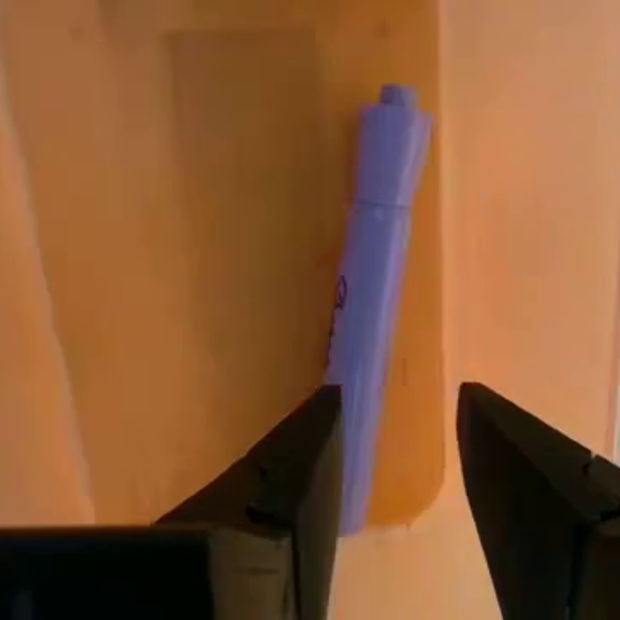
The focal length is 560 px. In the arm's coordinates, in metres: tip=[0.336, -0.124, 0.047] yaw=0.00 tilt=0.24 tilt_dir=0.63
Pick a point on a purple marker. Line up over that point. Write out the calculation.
Purple marker: at (369, 295)
Where the gripper would land: (367, 352)
Error right in the picture ≈ 0.000 m
Error up in the picture ≈ 0.014 m
Picture right, in the arm's axes = (cos(yaw), sin(yaw)) = (cos(0.00), sin(0.00)) = (1.000, 0.000)
Picture up, in the arm's axes = (-sin(yaw), cos(yaw)) = (0.000, 1.000)
Move = error right · picture right + error up · picture up = 0.000 · (1.000, 0.000) + 0.014 · (0.000, 1.000) = (0.000, 0.014) m
Goal = tip + move = (0.336, -0.124) + (0.000, 0.014) = (0.336, -0.110) m
Length of the move = √(0.000² + 0.014²) = 0.014 m
Already lined up (within 0.02 m)? 0.014 < 0.02, so yes
